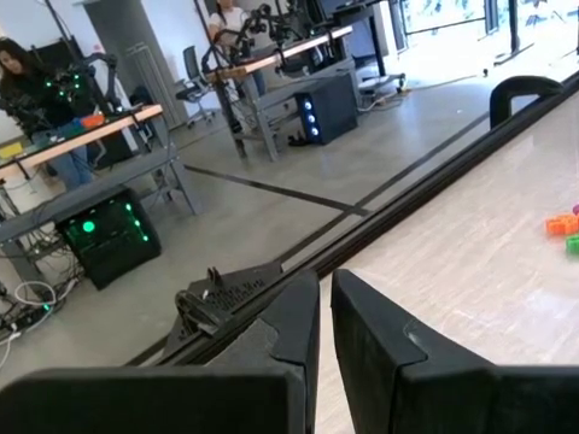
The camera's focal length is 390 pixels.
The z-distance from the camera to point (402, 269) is 37.3 centimeters.
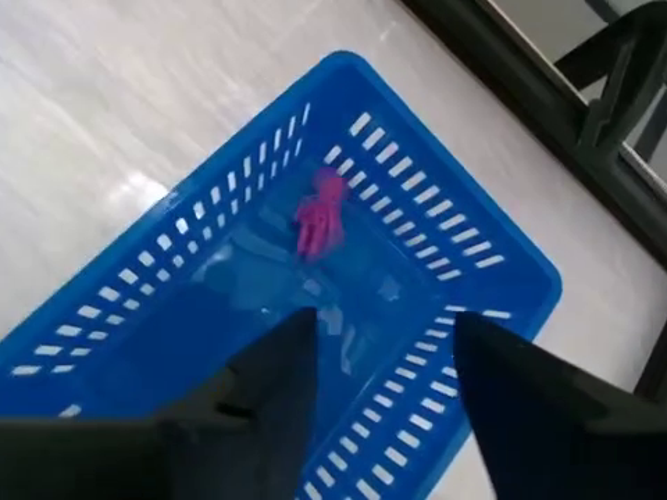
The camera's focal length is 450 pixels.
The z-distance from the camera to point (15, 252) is 15.8 centimeters.
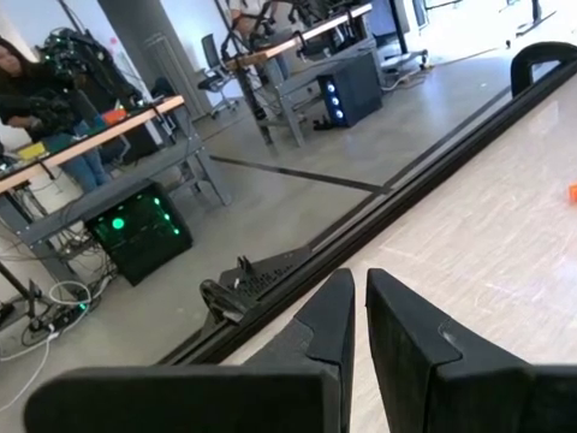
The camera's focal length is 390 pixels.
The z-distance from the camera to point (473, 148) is 47.5 centimeters.
